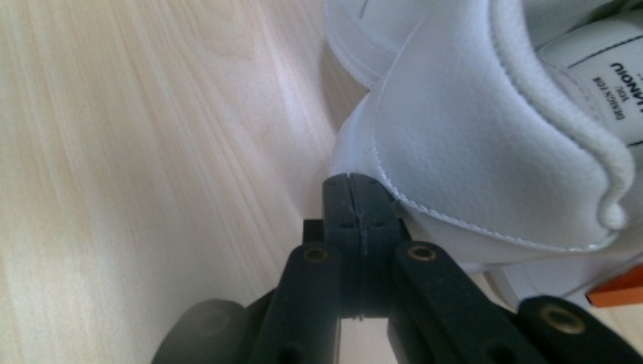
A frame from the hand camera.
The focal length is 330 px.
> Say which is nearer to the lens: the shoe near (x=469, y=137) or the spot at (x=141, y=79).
The shoe near (x=469, y=137), I think.
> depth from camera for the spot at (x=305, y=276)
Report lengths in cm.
It's 6.5 cm away.
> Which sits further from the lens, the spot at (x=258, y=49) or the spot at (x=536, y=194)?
The spot at (x=258, y=49) is the farther one.
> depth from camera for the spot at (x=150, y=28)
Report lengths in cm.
Maybe 19.1 cm.
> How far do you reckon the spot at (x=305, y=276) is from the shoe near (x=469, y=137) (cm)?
About 4.5 cm, straight-line.
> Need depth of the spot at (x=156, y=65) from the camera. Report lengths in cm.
About 18.5 cm from the camera.
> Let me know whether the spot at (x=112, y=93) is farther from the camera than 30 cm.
no
